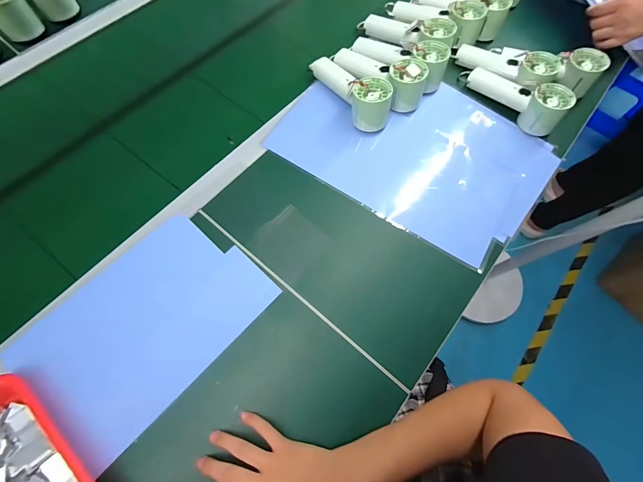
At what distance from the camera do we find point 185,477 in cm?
34.6

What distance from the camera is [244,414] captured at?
1.207 ft

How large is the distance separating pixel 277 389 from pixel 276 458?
7.3 cm

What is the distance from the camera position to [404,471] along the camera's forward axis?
0.330 meters

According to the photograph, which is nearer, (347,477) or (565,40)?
(347,477)

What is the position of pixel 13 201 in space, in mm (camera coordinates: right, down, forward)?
(-472, -61, 468)

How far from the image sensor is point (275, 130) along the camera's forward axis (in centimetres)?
52.5

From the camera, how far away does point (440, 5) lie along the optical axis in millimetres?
617

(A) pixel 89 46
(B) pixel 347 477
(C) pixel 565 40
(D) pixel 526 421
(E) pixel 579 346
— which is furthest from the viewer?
(E) pixel 579 346

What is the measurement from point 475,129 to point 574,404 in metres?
1.566

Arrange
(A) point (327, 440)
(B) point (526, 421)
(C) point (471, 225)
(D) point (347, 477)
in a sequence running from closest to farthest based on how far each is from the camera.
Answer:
(B) point (526, 421)
(D) point (347, 477)
(A) point (327, 440)
(C) point (471, 225)

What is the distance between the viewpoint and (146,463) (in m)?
0.344

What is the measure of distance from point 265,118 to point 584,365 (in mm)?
1733

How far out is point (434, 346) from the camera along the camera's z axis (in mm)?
422

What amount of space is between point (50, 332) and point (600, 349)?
1867 mm

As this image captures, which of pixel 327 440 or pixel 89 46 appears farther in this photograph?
pixel 89 46

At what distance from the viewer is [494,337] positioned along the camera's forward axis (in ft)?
3.572

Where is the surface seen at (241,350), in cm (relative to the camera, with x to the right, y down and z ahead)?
(-10.5, 14.4, 40.2)

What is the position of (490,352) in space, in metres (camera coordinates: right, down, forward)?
(0.591, 0.390, 1.070)

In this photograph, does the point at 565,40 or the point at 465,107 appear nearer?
the point at 465,107

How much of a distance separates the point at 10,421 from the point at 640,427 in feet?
6.405

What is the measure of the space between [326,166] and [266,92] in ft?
0.587

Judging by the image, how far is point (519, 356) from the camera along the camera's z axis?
3.599ft
